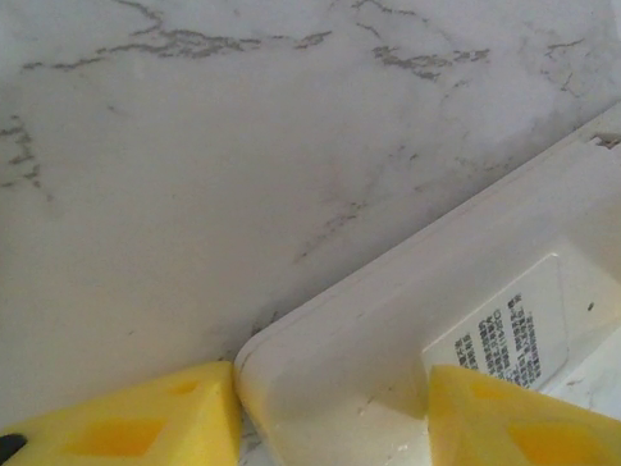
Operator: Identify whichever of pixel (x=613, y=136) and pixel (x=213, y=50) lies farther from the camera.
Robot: pixel (x=613, y=136)
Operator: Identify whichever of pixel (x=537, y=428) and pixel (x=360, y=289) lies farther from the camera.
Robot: pixel (x=360, y=289)
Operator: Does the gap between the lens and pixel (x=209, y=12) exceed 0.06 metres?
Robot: yes
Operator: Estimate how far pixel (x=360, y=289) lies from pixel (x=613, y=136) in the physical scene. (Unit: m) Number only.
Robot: 0.075
